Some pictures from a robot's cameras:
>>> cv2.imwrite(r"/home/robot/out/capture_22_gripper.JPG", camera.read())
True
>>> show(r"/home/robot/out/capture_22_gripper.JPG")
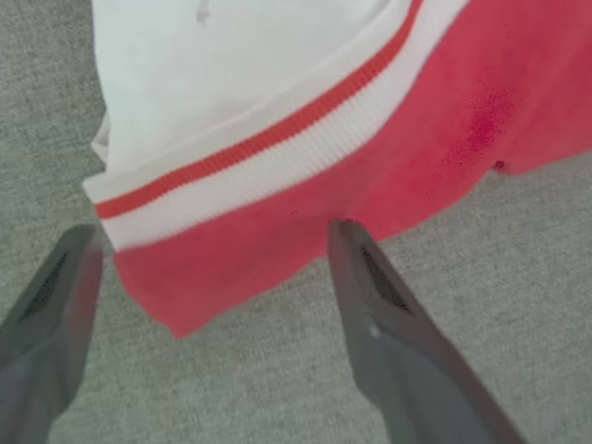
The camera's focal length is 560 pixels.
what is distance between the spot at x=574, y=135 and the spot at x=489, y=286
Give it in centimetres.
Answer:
4.6cm
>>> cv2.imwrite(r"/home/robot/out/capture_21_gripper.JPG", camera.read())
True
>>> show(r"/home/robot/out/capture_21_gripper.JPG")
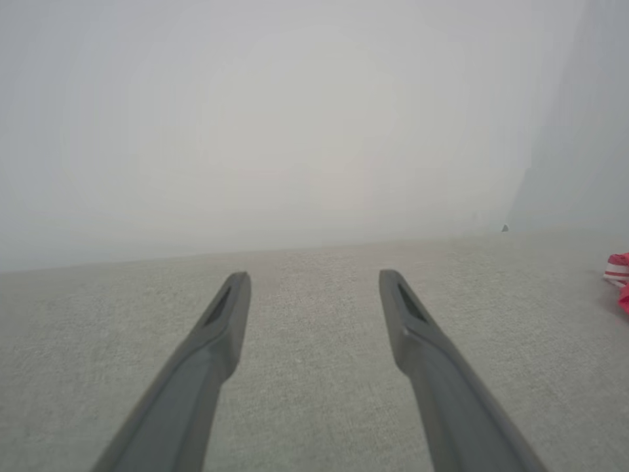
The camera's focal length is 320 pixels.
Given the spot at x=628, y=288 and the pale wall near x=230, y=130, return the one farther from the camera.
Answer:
the pale wall near x=230, y=130
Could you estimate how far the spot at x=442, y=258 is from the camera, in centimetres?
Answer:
37.2cm
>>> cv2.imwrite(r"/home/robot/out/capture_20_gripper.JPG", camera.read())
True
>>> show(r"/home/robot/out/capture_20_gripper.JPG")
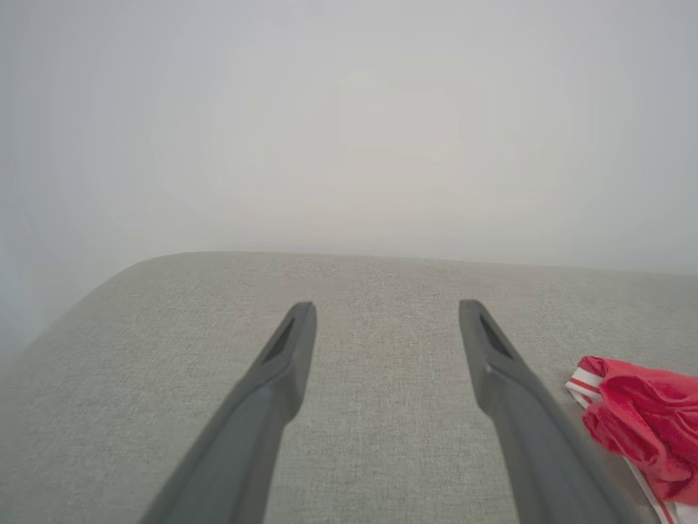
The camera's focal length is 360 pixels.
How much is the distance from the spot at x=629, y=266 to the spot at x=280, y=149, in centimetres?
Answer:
67.6cm
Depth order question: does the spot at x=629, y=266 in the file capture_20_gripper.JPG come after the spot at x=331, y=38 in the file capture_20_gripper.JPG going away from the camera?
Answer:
yes
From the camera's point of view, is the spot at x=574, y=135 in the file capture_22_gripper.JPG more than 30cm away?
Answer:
no
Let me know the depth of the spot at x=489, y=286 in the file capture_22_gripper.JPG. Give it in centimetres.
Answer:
16.3cm
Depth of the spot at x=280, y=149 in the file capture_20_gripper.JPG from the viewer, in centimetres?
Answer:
57.5cm
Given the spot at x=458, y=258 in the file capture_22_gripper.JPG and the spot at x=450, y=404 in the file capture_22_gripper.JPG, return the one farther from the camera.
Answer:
the spot at x=458, y=258 in the file capture_22_gripper.JPG
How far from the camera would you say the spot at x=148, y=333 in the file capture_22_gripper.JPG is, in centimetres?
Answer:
14.6cm
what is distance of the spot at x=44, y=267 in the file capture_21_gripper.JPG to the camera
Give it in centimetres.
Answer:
46.1cm
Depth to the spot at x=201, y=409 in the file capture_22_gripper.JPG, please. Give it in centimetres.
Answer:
15.3cm
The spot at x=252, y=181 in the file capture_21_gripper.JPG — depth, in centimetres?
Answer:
49.5cm
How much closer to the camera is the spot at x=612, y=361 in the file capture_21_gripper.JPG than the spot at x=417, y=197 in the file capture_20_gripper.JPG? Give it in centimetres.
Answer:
35.8cm
